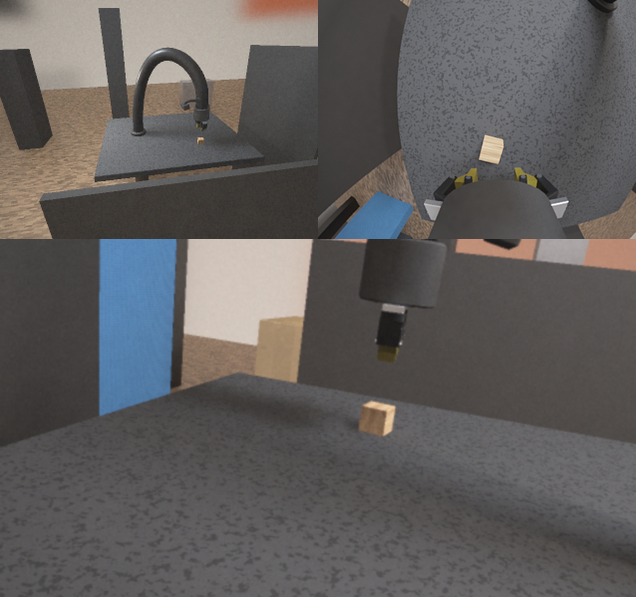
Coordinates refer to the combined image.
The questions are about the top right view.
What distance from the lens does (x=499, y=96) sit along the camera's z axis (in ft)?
0.645

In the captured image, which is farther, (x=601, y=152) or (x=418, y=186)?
(x=418, y=186)

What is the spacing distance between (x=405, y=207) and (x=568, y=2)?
5.535ft

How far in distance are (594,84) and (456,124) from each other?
0.238 m

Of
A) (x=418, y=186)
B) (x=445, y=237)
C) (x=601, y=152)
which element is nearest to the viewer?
(x=445, y=237)

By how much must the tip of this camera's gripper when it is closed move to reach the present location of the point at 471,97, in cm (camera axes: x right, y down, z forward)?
(-2.7, -8.9, 6.8)

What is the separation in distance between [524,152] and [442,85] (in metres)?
0.166

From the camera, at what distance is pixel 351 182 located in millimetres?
345

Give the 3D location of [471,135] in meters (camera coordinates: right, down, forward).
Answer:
(-0.008, 0.024, 0.216)

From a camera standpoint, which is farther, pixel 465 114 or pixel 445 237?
pixel 465 114

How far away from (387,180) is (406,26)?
1439 millimetres

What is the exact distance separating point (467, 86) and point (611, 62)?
0.262 meters

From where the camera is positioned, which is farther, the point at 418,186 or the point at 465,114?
the point at 418,186

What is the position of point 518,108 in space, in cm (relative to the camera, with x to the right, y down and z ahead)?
(6.1, -1.7, 19.6)

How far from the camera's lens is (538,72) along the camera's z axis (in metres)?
0.180

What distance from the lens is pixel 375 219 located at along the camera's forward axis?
831 mm

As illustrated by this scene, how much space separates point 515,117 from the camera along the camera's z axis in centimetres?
20.0

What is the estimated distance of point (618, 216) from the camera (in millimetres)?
894

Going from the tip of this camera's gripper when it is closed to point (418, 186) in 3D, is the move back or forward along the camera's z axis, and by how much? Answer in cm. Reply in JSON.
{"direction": "forward", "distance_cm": 12.6}

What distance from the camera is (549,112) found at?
191 mm

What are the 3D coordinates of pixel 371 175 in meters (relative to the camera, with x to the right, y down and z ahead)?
(-1.199, 0.606, 1.163)

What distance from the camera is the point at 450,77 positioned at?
0.201 metres

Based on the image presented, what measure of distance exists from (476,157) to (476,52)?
0.163 m

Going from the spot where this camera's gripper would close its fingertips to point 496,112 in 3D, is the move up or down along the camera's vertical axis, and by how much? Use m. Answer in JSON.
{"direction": "up", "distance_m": 0.067}

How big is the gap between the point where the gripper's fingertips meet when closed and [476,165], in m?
0.097

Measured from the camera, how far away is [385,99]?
1.854 feet

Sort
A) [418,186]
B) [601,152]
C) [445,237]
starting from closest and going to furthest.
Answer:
1. [445,237]
2. [601,152]
3. [418,186]
